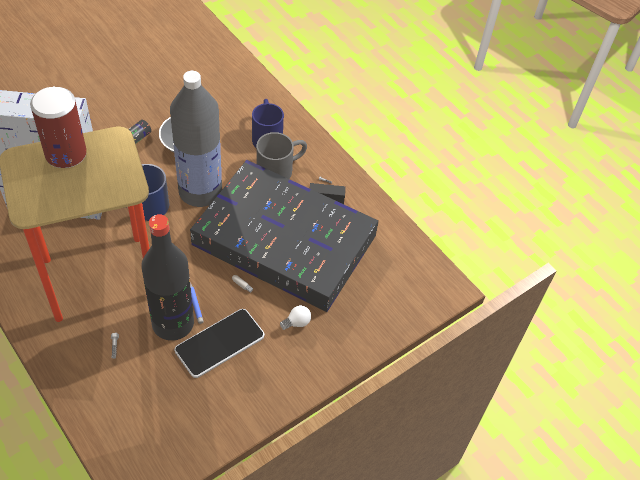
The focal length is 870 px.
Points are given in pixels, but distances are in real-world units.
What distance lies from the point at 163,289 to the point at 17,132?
1.288 ft

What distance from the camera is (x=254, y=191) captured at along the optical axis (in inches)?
67.01

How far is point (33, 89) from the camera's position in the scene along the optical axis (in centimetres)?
189.8

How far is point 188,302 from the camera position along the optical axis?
1495mm

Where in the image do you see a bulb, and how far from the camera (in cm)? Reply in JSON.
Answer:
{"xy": [297, 318], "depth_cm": 156.1}

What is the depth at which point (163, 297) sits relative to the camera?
143.9 cm

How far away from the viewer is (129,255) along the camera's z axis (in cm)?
165.8

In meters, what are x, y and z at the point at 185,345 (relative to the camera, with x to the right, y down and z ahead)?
(-0.239, 0.187, 1.543)

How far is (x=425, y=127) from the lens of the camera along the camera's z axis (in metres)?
2.800

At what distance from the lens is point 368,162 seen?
2.696 meters

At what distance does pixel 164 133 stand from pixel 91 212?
0.509 meters

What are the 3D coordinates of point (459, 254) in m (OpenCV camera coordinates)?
(0.403, 0.042, 2.510)

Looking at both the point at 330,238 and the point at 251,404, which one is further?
the point at 330,238

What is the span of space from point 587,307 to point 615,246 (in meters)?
0.249

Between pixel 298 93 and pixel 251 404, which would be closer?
pixel 251 404

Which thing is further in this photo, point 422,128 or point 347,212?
point 422,128

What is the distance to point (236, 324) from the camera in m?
1.574

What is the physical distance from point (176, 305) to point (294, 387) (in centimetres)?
25.1

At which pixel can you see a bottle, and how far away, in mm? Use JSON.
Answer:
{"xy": [196, 142], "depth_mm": 1584}
